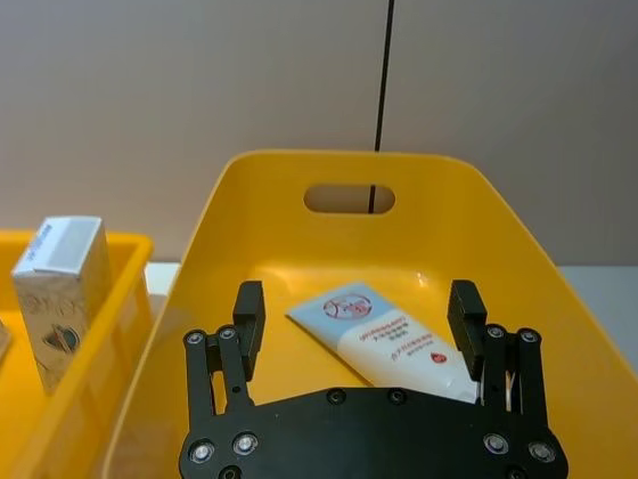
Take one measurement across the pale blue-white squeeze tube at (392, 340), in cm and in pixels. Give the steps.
Physical span ≈ 5.5 cm
Endpoints: (365, 377), (410, 317)
Apparent span = sqrt((410 - 365)^2 + (377 - 317)^2) = 75 px
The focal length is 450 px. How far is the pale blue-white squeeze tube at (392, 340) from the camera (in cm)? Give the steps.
Distance = focal length * physical span / apparent span = 450 * 5.5 / 75 = 33.0 cm
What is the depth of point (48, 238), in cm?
26.9
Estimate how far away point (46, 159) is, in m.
0.37
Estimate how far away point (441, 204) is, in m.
0.39
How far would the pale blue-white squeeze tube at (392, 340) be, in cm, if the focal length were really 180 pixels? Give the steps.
Distance = focal length * physical span / apparent span = 180 * 5.5 / 75 = 13.2 cm
